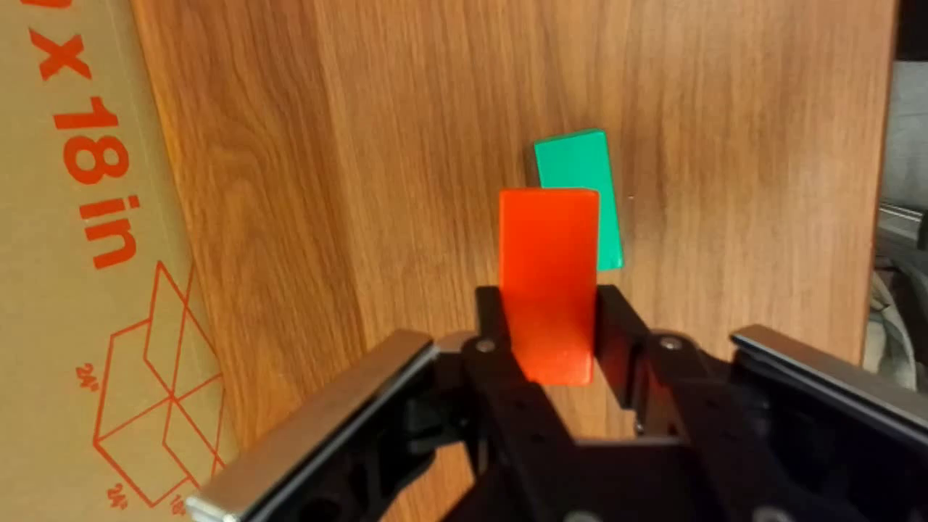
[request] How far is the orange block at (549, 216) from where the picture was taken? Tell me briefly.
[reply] From the viewpoint of this photo, the orange block at (549, 216) is 15.4 centimetres away.
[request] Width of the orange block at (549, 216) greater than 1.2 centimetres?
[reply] Yep.
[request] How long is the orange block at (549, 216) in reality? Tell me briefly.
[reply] Along its longest axis, the orange block at (549, 216) measures 5.8 centimetres.
